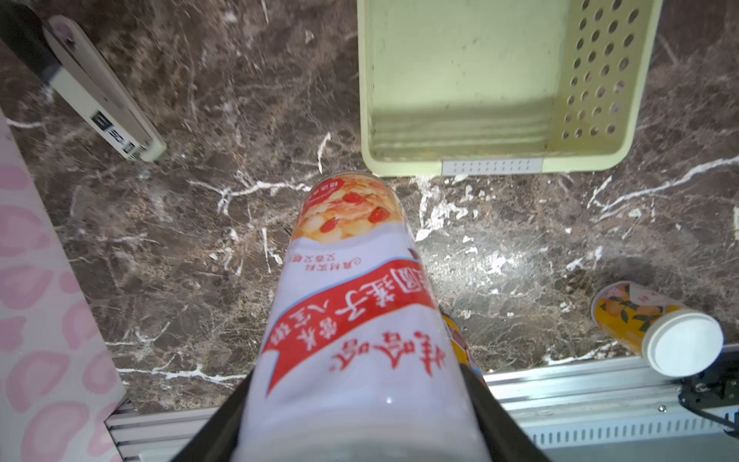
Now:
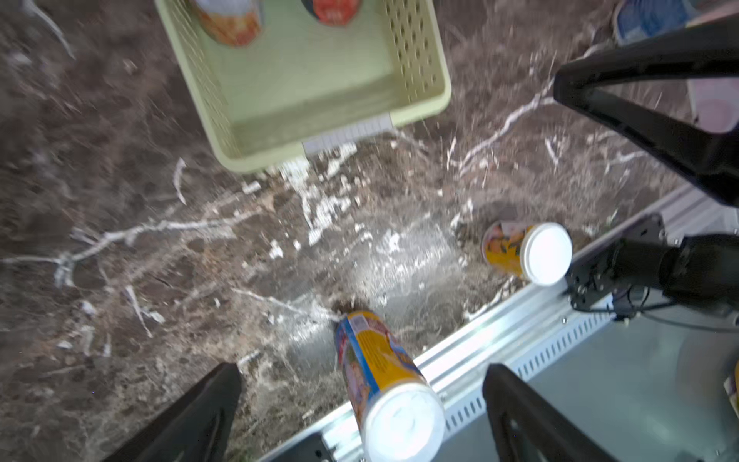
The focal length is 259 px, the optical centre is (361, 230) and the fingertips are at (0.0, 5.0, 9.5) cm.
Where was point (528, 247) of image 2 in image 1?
[662, 330]
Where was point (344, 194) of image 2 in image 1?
[464, 203]
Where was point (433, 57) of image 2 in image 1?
[623, 105]
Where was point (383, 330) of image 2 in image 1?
[459, 340]
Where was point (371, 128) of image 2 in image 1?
[518, 167]
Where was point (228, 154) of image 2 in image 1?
[371, 152]
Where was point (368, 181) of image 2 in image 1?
[492, 197]
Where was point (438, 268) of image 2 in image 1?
[535, 304]
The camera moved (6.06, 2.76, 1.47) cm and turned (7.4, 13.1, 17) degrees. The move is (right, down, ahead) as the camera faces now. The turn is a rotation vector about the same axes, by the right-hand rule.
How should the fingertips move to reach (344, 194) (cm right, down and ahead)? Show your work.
Same point in image 1: (464, 203)
Lens distortion: small
Corrected for the turn = (464, 203) rotated by (-7.4, -13.1, -17) degrees = (394, 218)
Disparity in x = 394 - 344 = 50 px
Pixels from centre = 394 - 361 = 33 px
Depth = (focal length × move right - pixels from centre × move ahead) / disparity = (259 × 6.06 - 33 × 1.47) / 50 = (1569.54 - 48.51) / 50 = 1521.03 / 50 = 30.4 cm
Right of the camera ≈ -1.9 cm
Down from the camera ≈ -4.0 cm
Offset = (right, down, depth) - fingertips = (-1.9, -4.0, 30.4) - (0.0, 5.0, 9.5) = (-1.9, -9.0, 20.9) cm
Would the fingertips close on that exact spot? no
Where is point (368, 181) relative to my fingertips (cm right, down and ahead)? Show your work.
Same point in image 1: (492, 197)
Lens distortion: small
Corrected for the turn = (492, 197) rotated by (-7.4, -13.1, -17) degrees = (415, 206)
Disparity in x = 415 - 368 = 47 px
Pixels from centre = 415 - 361 = 54 px
Depth = (focal length × move right - pixels from centre × move ahead) / disparity = (259 × 6.06 - 54 × 1.47) / 47 = (1569.54 - 79.38) / 47 = 1490.16 / 47 = 31.7 cm
Right of the camera ≈ 0.9 cm
Down from the camera ≈ -5.6 cm
Offset = (right, down, depth) - fingertips = (0.9, -5.6, 31.7) - (0.0, 5.0, 9.5) = (0.9, -10.6, 22.2) cm
Would the fingertips close on that exact spot? no
